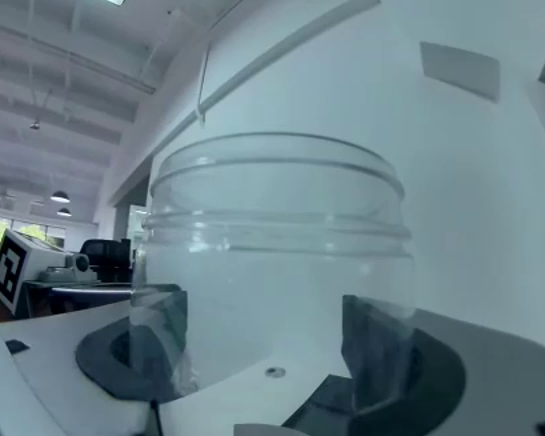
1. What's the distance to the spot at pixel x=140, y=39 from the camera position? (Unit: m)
1.58 m
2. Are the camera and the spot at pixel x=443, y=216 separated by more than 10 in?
yes
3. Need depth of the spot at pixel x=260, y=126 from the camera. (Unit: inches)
35 in
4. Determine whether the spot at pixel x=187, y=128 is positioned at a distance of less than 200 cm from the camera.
yes
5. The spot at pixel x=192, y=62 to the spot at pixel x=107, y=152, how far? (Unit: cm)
463 cm
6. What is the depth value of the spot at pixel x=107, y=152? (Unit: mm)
4287 mm
